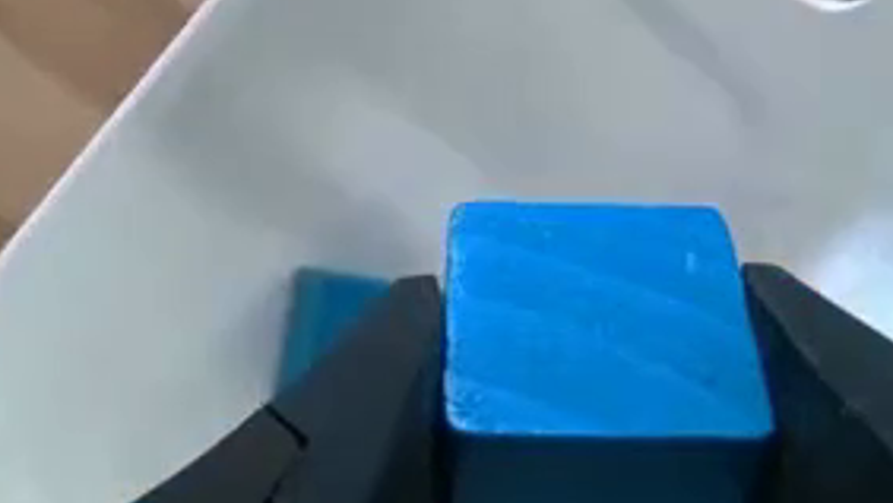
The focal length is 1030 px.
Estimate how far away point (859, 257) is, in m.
0.220
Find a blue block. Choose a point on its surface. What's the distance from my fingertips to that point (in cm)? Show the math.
Where the fingertips would meet: pixel (584, 315), depth: about 10.9 cm
Blue block: pixel (606, 314), depth: about 9.2 cm
Ahead = object depth - fingertip depth = 9.2 - 10.9 = -1.7 cm
Right of the fingertips: about 0.0 cm
Down from the fingertips: about -0.3 cm
Distance = sqrt(ahead^2 + right^2 + down^2) = sqrt((-1.7)^2 + 0.0^2 + (-0.3)^2) = 1.7 cm
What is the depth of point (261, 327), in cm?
21.5
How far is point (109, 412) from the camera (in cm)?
20.4
